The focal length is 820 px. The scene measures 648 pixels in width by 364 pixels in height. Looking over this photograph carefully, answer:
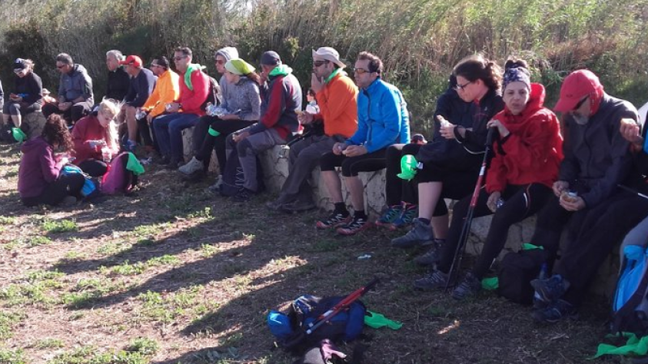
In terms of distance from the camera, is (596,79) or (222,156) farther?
(222,156)

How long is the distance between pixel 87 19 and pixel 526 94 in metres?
12.7

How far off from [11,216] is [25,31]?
31.6 feet

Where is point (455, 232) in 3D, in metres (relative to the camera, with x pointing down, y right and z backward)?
(0.34, 0.88, -5.53)

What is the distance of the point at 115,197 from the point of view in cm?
942

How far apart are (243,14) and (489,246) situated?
951 cm

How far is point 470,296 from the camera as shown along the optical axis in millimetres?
5347

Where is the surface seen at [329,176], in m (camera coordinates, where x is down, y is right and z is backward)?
(-0.05, 0.05, -7.53)

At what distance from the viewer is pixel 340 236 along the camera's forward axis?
7.18 m

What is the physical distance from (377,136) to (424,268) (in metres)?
1.54

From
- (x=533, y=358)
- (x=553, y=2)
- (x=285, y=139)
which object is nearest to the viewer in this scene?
(x=533, y=358)

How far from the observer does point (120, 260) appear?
700 cm

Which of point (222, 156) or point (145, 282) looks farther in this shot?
point (222, 156)

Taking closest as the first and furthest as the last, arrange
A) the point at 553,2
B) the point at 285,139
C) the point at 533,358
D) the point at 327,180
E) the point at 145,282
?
the point at 533,358 < the point at 145,282 < the point at 327,180 < the point at 285,139 < the point at 553,2

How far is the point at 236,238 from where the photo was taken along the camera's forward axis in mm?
7442

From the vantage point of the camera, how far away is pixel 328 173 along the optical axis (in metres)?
7.53

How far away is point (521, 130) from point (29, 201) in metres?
5.88

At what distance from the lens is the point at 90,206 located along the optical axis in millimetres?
9079

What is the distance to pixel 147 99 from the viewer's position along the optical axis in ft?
39.1

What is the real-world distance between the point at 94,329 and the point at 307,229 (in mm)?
2569

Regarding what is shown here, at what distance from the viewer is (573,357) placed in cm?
437

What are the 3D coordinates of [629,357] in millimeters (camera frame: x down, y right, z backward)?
(906, 1579, -4252)

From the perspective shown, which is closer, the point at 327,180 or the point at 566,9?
the point at 327,180
